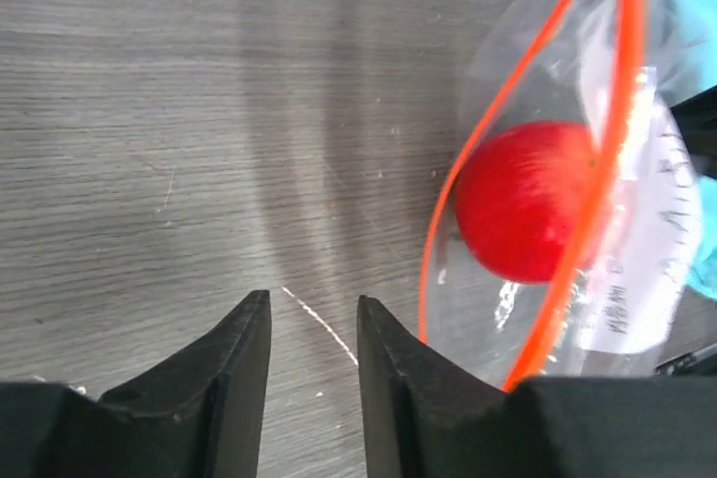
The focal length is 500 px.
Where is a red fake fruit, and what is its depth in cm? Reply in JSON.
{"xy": [522, 187], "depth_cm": 21.7}
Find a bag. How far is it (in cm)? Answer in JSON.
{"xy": [502, 313], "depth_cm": 30.3}
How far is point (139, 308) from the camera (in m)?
0.198
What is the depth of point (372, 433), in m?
0.101
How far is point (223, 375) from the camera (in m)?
0.085
